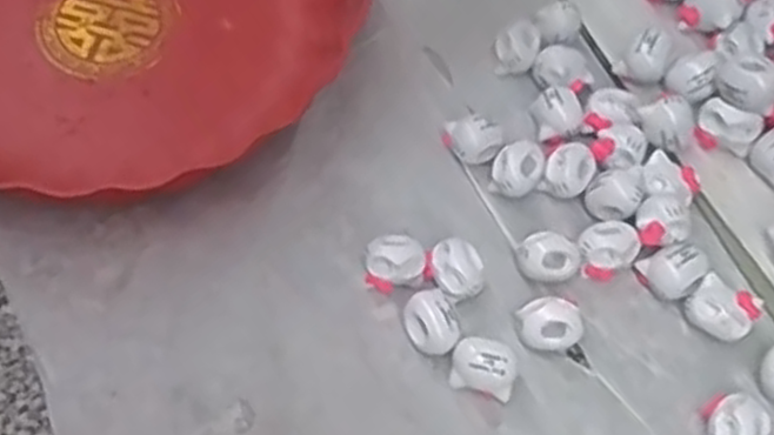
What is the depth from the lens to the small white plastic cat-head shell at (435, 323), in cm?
35.7
